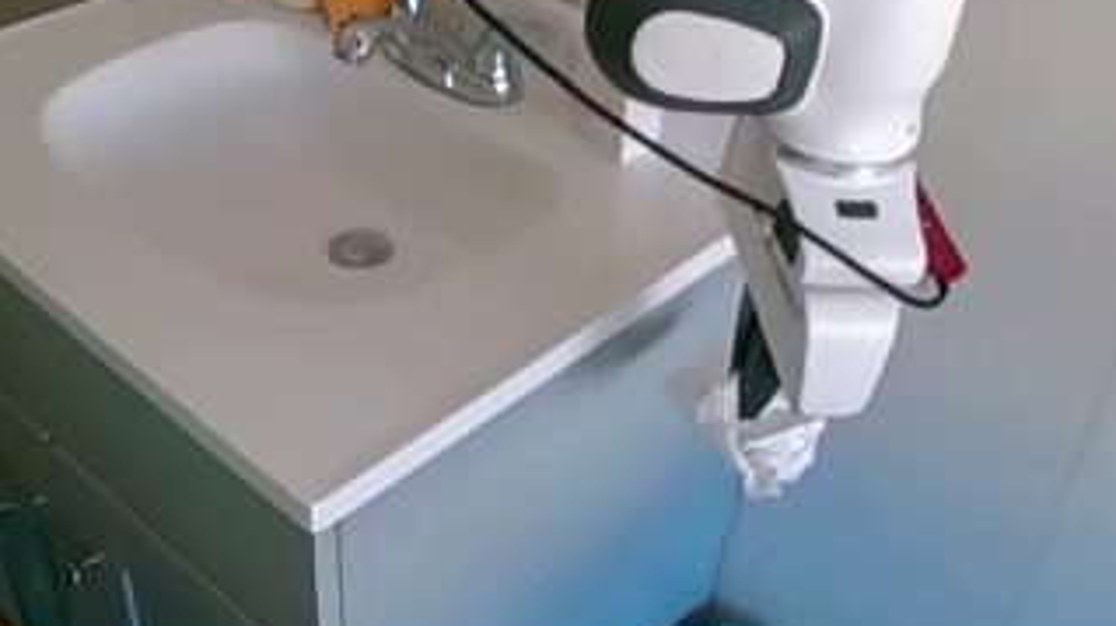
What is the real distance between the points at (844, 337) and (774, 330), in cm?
6.3
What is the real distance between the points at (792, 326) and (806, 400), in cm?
3.8
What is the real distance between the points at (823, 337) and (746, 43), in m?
0.152
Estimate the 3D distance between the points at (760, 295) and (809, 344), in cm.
8.7
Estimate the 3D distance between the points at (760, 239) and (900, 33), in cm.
16.7
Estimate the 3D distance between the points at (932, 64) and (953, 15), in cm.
2.5
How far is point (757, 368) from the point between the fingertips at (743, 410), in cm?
5.4
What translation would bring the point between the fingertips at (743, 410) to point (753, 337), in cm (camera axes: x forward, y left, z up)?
-5.0, 0.3, 4.8
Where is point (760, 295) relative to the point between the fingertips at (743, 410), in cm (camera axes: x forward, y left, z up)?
-8.4, 0.5, 7.3
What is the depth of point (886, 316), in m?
0.668
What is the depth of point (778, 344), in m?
0.721
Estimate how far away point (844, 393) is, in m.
0.687
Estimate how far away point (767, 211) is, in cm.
69.0
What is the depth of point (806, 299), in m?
0.664
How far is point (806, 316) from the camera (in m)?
0.665
